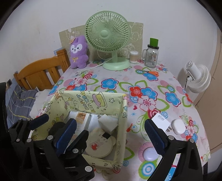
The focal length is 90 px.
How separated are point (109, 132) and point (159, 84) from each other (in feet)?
1.05

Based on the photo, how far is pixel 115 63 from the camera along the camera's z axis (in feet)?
1.59

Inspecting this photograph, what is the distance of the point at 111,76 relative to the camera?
1.371 ft

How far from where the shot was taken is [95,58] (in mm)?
584

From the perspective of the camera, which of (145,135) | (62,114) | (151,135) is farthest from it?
(62,114)

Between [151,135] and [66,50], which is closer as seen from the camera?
[151,135]

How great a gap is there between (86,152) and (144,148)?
145mm

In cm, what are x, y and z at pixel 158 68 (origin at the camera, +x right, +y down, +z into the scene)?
(30.5, -17.0, 46.7)

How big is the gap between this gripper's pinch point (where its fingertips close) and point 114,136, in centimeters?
9.7

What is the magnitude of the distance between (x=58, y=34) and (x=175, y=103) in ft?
2.67

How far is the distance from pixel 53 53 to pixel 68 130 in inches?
28.34

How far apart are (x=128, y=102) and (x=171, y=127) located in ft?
0.57

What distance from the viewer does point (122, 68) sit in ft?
1.51

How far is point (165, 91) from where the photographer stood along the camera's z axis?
1.048ft

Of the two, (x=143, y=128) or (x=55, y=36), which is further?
(x=55, y=36)

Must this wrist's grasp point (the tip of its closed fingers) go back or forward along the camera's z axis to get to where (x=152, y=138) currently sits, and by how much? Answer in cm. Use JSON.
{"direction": "back", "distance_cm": 4.7}

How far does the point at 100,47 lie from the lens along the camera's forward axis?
14.18 inches

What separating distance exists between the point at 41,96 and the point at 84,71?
0.36 m

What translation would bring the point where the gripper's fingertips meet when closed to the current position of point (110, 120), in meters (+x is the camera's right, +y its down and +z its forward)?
(-0.002, 0.024, 0.070)

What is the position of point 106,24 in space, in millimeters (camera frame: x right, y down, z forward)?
(-16, -292, 264)

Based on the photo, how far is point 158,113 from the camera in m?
0.22

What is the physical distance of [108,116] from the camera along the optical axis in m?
0.21

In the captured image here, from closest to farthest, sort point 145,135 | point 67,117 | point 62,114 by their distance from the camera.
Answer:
point 145,135, point 62,114, point 67,117

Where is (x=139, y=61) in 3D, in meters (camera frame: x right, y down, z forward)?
(0.209, -0.241, 0.548)

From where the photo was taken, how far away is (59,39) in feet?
1.50

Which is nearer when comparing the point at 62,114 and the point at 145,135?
the point at 145,135

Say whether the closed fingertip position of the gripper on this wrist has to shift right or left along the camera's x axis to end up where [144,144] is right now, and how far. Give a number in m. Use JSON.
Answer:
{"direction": "right", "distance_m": 0.090}
